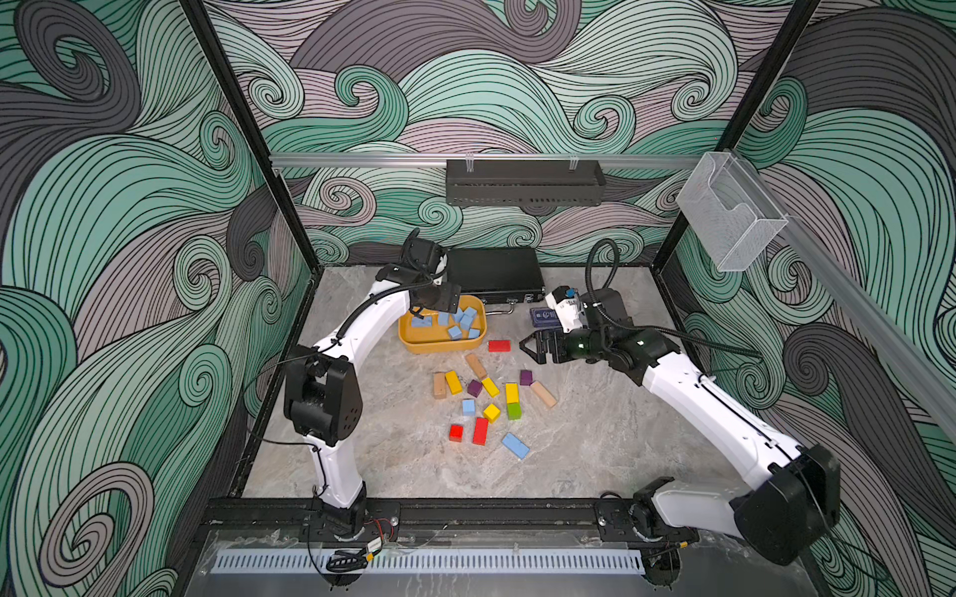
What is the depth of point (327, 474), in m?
0.575
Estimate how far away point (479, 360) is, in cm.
99.7
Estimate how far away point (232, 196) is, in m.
0.862
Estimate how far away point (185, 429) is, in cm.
72.1
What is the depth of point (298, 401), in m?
0.505
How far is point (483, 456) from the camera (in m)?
0.839
